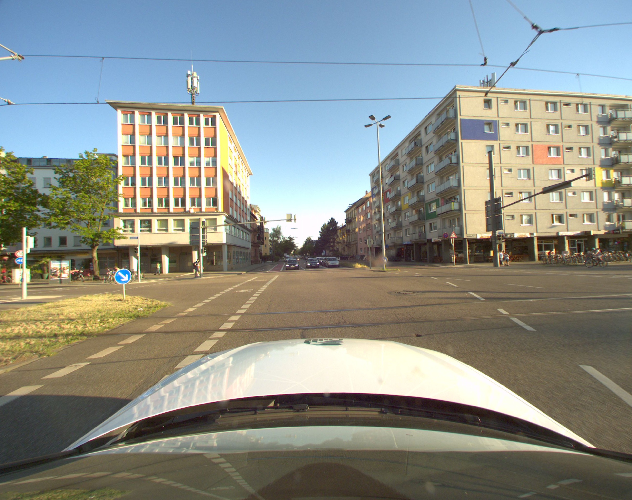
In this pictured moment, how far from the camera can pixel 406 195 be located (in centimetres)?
4135

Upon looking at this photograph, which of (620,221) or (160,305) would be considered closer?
(160,305)

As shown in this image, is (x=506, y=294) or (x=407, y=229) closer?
(x=506, y=294)

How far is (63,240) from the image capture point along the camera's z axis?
39.1m

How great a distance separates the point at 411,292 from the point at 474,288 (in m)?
2.46

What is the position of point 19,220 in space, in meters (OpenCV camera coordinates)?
(-36.69, -3.34, 28.80)

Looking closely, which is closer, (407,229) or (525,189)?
(525,189)

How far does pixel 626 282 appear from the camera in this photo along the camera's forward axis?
885cm

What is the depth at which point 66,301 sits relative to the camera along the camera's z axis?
8.97 metres

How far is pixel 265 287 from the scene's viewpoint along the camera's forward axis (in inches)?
416

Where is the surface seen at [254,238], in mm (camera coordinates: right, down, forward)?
(-19127, -3038, 69135)

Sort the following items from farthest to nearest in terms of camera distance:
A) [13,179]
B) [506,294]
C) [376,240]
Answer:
[376,240] → [13,179] → [506,294]

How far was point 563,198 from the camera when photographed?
29.6 m

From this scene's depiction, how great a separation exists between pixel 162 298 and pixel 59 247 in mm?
43185

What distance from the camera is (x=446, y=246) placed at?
3159 cm

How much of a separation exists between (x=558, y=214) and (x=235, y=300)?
39954mm

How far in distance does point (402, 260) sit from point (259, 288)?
35087 millimetres

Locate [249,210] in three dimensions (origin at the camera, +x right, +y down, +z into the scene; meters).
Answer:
(-18.86, -9.92, 62.94)

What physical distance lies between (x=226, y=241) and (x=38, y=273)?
2481 centimetres

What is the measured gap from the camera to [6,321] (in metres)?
6.17

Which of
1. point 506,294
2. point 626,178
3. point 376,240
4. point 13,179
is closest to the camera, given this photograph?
point 506,294

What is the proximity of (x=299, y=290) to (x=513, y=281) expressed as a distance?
9087mm

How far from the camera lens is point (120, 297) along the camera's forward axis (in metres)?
9.16
